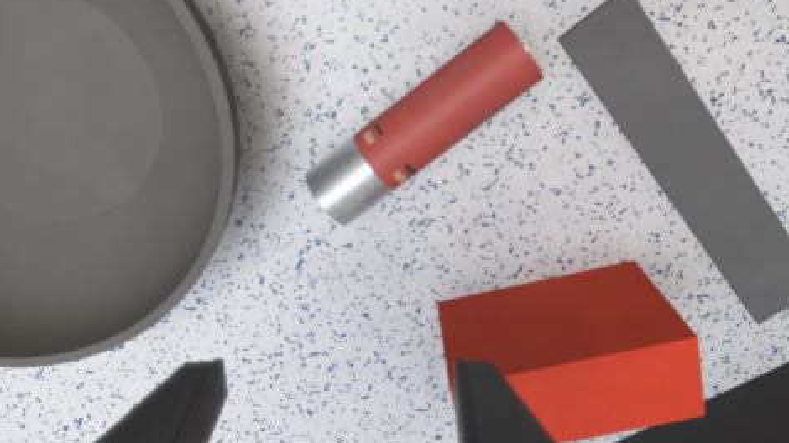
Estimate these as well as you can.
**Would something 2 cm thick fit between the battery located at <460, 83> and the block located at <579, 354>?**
Yes

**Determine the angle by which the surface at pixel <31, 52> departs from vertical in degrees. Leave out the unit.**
90

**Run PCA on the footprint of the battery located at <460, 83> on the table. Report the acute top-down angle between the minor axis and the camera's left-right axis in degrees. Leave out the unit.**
53

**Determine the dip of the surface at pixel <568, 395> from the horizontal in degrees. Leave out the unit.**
0

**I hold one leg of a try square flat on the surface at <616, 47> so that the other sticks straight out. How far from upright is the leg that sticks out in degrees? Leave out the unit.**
0

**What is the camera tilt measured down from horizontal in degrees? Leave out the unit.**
69

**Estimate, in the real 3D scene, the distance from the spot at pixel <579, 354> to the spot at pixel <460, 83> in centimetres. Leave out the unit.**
7

